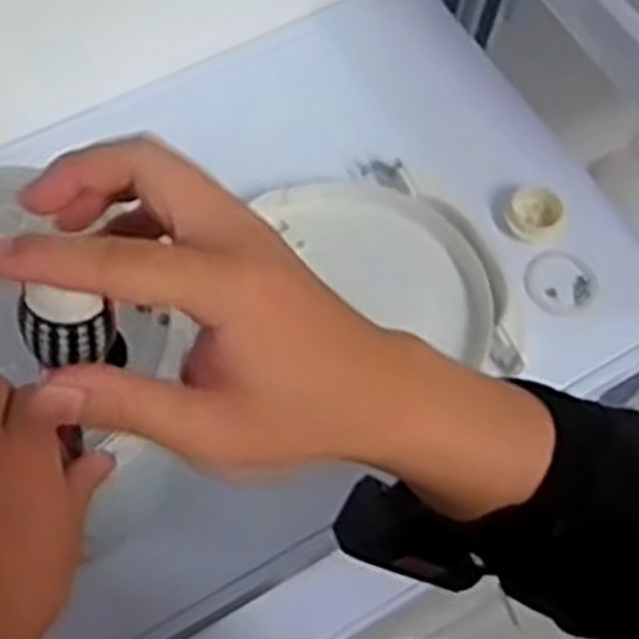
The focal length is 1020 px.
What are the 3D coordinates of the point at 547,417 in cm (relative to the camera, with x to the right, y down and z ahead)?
(9.2, 4.0, 42.2)

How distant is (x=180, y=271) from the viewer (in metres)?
0.335

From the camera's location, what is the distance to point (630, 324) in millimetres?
802

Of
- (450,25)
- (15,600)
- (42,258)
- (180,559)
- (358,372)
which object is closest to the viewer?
(42,258)

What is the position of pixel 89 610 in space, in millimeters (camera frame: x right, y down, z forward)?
(-145, 183, 643)

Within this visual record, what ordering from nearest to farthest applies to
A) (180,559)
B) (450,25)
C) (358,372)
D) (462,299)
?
(358,372) < (180,559) < (462,299) < (450,25)

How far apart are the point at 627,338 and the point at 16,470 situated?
51.8 cm

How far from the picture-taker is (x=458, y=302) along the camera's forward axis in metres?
0.792

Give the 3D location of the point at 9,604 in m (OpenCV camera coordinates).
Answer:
(-0.128, 0.118, 0.421)

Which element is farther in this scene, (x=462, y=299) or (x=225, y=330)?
(x=462, y=299)

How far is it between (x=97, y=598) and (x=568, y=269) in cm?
43.0

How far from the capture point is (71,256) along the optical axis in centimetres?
32.8

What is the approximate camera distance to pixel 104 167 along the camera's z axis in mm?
352

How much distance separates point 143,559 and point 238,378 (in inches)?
13.83

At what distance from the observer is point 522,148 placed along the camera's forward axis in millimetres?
847

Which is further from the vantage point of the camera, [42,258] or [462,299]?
[462,299]

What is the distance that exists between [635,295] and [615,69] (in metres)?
0.174

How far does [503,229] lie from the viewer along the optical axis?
81.3 centimetres

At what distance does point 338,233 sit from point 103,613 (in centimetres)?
33.4

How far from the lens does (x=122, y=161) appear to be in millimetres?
351

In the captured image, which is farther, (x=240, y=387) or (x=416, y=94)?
(x=416, y=94)

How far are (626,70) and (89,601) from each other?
0.542 metres

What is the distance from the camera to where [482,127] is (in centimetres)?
85.4
